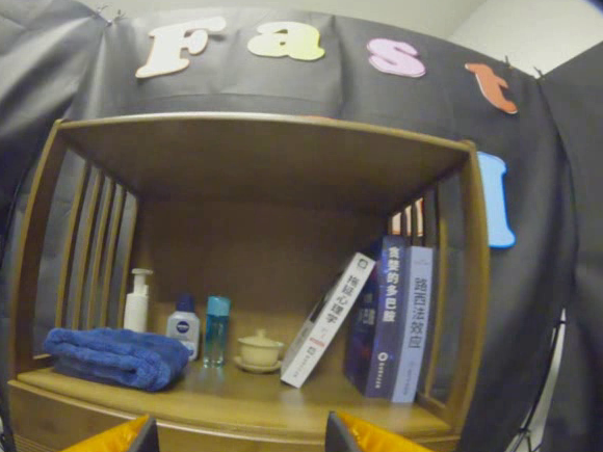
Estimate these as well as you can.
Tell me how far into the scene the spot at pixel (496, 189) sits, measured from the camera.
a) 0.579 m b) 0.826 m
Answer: b
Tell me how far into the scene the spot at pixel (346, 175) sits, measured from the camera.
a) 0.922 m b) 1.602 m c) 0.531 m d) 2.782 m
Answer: c
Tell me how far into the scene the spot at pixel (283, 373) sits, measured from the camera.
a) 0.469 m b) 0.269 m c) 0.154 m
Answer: a
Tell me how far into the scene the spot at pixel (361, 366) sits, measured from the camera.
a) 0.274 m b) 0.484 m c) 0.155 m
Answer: b
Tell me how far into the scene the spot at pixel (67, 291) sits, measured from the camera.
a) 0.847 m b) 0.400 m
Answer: b
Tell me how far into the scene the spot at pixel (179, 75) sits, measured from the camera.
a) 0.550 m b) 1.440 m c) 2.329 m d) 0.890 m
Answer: d
